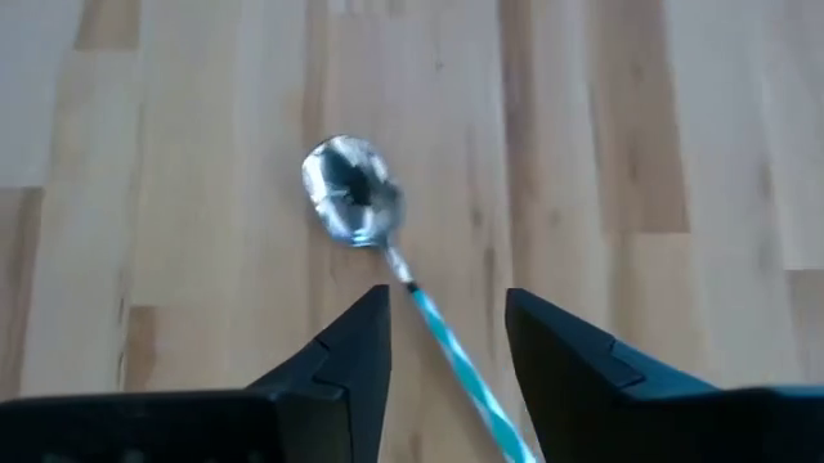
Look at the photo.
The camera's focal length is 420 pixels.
Prompt: If this photo were flipped top-to-bottom, would the spoon located at (355,194) be to the left or right of the light blue patterned handle located at (498,425)?
[A] right [B] left
Response: B

Prompt: If the spoon located at (355,194) should be pushed toward the light blue patterned handle located at (498,425), do the fingers go on its right or left side in the camera image?
[A] right [B] left
Response: B

